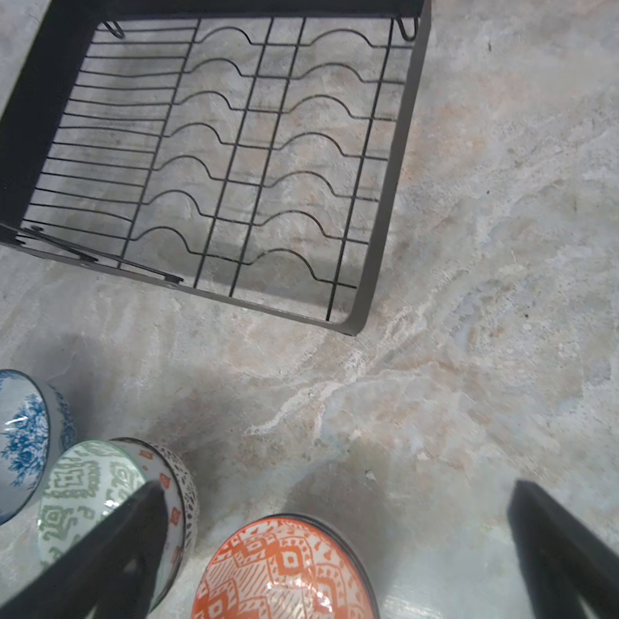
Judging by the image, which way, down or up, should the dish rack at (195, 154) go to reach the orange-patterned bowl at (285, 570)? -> Down
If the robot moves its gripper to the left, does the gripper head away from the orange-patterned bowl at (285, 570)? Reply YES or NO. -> NO
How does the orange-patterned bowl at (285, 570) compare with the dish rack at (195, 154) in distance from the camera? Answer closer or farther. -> Closer
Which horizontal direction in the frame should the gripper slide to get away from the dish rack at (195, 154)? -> Right
